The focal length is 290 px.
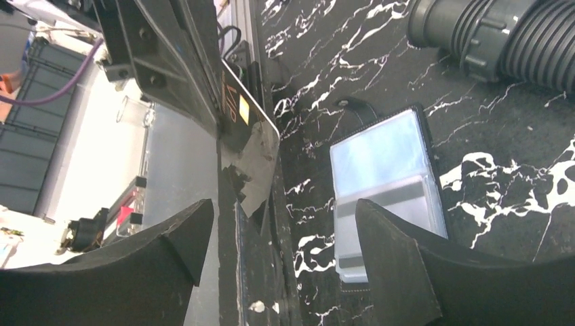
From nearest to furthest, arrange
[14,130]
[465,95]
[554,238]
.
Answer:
[554,238] → [465,95] → [14,130]

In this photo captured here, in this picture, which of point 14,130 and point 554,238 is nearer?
point 554,238

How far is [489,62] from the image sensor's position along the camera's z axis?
18.5 centimetres

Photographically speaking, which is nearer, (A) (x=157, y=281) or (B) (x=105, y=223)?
(A) (x=157, y=281)

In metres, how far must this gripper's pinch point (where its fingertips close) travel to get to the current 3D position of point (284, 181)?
0.23

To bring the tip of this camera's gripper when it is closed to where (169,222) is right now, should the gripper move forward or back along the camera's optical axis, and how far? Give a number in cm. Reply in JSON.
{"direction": "back", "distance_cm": 4.3}

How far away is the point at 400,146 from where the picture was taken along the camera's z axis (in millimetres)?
256

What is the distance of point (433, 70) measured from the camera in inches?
10.33

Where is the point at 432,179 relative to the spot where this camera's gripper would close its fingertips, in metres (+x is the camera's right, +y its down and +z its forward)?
(0.116, -0.008, 0.082)

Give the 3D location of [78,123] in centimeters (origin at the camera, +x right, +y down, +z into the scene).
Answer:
(-156.4, -31.8, 217.0)

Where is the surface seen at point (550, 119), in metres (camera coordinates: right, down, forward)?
(0.172, -0.030, 0.191)

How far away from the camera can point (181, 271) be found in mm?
102

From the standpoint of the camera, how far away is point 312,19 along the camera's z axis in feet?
1.40

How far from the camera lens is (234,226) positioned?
0.43 meters

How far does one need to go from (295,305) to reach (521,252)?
0.21m

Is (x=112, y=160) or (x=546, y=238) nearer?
(x=546, y=238)

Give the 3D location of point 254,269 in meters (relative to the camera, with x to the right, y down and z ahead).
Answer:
(-0.043, 0.133, 0.378)

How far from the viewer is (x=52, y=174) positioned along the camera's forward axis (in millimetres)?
1924

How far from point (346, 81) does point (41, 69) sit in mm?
2734

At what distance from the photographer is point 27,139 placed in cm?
193.8

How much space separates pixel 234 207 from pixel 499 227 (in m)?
0.33

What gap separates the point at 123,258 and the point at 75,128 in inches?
101.94

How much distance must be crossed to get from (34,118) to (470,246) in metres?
2.65

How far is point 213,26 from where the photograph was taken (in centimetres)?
16.5

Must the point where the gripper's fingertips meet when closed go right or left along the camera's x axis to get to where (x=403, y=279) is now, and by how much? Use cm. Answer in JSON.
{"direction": "right", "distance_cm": 3.7}

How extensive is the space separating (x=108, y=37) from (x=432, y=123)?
250mm

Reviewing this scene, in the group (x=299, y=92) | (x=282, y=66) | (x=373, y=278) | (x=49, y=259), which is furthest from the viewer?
(x=49, y=259)
